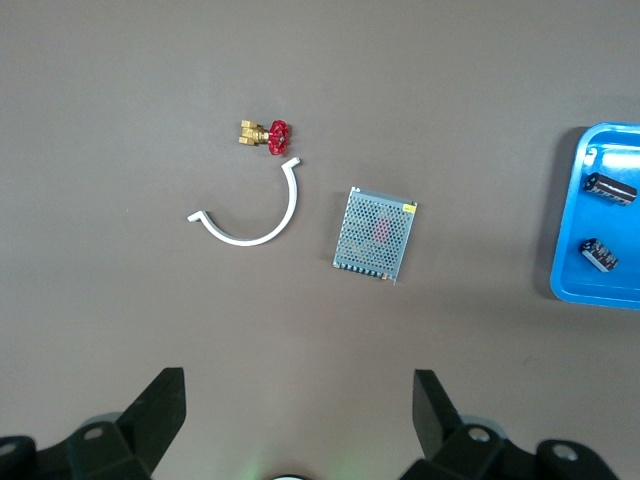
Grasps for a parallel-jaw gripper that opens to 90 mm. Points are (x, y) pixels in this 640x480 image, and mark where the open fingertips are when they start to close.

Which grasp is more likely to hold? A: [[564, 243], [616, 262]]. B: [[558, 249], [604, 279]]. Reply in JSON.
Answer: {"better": "A", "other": "slips"}

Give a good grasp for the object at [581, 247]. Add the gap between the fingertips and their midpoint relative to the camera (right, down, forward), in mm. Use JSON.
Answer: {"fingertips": [[588, 270], [590, 234]], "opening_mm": 57, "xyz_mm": [407, 13, 586]}

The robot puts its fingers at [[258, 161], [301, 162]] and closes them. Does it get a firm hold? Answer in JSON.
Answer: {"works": false, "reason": "slips"}

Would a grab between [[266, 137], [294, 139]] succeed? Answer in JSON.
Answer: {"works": true}

